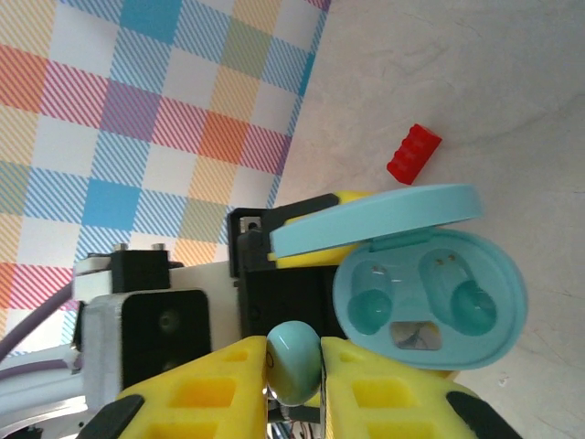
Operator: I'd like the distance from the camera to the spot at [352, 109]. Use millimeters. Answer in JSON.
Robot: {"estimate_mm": 556}
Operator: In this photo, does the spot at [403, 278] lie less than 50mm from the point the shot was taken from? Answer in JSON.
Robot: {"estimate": false}
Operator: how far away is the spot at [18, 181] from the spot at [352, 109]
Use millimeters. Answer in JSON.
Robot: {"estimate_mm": 558}
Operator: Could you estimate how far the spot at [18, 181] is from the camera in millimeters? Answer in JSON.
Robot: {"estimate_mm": 590}
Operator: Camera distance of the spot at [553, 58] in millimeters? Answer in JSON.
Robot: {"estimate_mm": 311}
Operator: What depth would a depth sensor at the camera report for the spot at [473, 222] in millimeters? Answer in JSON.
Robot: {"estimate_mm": 351}
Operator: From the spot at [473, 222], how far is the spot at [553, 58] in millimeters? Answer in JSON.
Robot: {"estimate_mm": 158}
